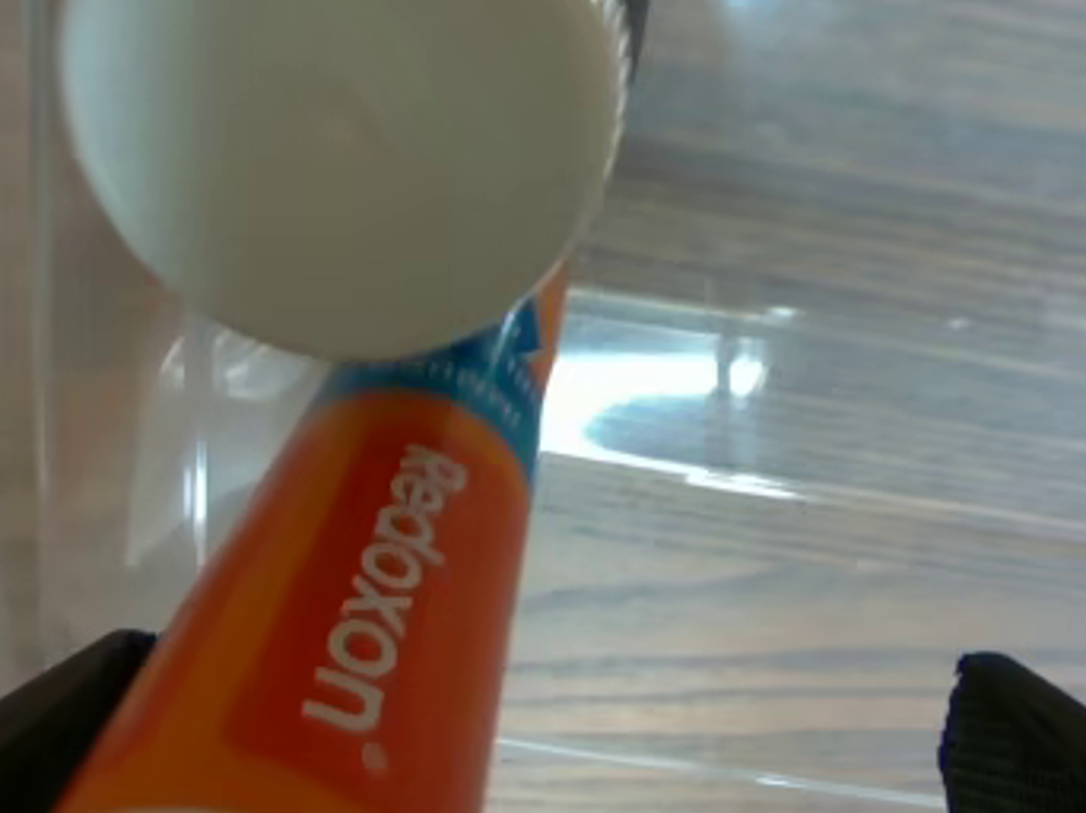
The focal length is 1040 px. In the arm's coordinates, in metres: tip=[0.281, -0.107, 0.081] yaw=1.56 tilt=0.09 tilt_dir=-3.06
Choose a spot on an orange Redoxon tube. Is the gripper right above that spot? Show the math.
Orange Redoxon tube: pixel (281, 779)
Spot straight below the gripper: (557, 331)
Gap right in the picture ~ -0.016 m
Gap up in the picture ~ 0.014 m (measured in the arm's xy plane; from this camera angle, the point appears below the landing spot)
Picture right, in the arm's axes = (cos(yaw), sin(yaw)) = (cos(1.56), sin(1.56)) = (0.011, 1.000)
Picture up, in the arm's axes = (-sin(yaw), cos(yaw)) = (-1.000, 0.011)
Move = gap right * picture right + gap up * picture up = -0.016 * (0.011, 1.000) + 0.014 * (-1.000, 0.011) = (-0.014, -0.016) m
New position = tip + move = (0.281, -0.107) + (-0.014, -0.016) = (0.267, -0.123) m
Distance to move = sqrt((-0.014)**2 + (-0.016)**2) = 0.021 m
Lined up (within 0.02 m)? 0.021 >= 0.02, so no
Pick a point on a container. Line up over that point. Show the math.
Container: pixel (1065, 376)
Spot straight below the gripper: (557, 331)
Gap right in the picture ~ 0.091 m
Gap up in the picture ~ -0.007 m
Picture right, in the arm's axes = (cos(yaw), sin(yaw)) = (cos(1.56), sin(1.56)) = (0.011, 1.000)
Picture up, in the arm's axes = (-sin(yaw), cos(yaw)) = (-1.000, 0.011)
Move = gap right * picture right + gap up * picture up = 0.091 * (0.011, 1.000) + (-0.007) * (-1.000, 0.011) = (0.008, 0.091) m
New position = tip + move = (0.281, -0.107) + (0.008, 0.091) = (0.289, -0.016) m
Distance to move = sqrt(0.008**2 + 0.091**2) = 0.091 m
Lined up before the move (within 0.02 m)? 0.091 >= 0.02, so no
